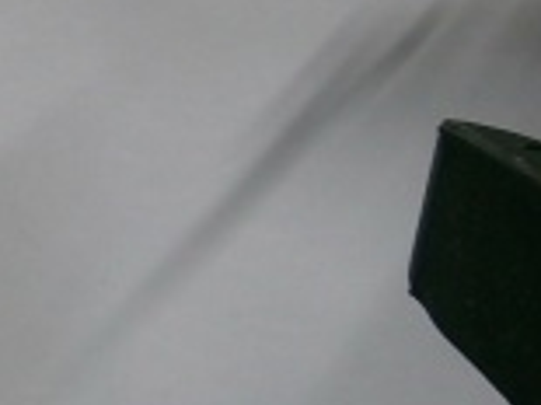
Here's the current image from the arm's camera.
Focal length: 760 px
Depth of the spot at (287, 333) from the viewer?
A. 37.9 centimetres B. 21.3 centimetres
B.
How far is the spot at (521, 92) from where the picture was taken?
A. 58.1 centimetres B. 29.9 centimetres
B.
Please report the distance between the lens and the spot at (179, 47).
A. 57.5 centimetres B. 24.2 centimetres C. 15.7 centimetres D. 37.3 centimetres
B.
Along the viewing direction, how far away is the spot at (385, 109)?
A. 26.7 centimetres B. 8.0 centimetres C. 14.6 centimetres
A.
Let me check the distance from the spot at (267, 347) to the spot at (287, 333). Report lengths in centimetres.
0.8 centimetres
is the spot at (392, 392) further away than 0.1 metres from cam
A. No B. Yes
B.
